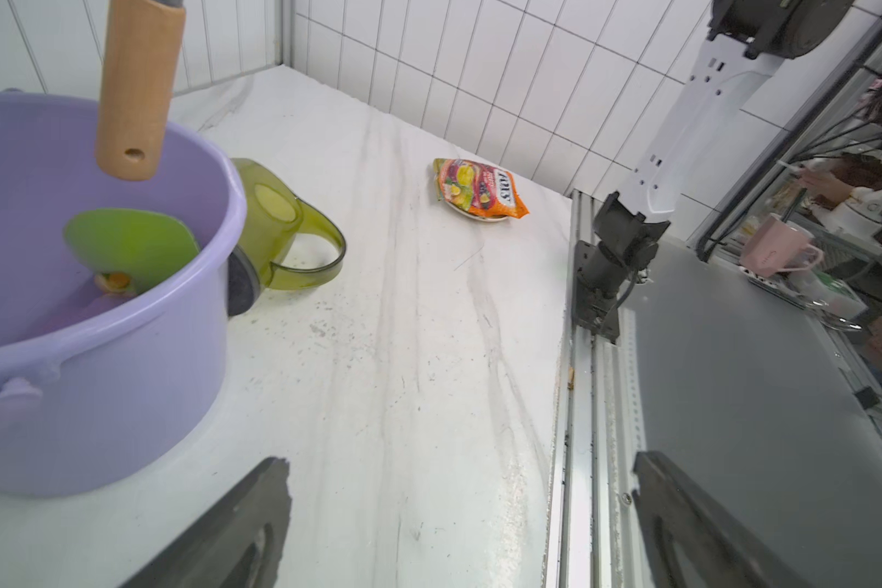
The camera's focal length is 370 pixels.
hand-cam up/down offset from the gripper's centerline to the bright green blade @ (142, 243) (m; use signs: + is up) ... 0.003
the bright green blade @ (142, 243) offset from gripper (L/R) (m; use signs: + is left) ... 0.170
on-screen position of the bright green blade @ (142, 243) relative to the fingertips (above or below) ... above
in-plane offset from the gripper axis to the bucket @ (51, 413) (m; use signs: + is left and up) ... 0.185, -0.049
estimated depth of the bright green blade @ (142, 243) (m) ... 0.206
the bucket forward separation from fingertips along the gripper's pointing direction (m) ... 0.062
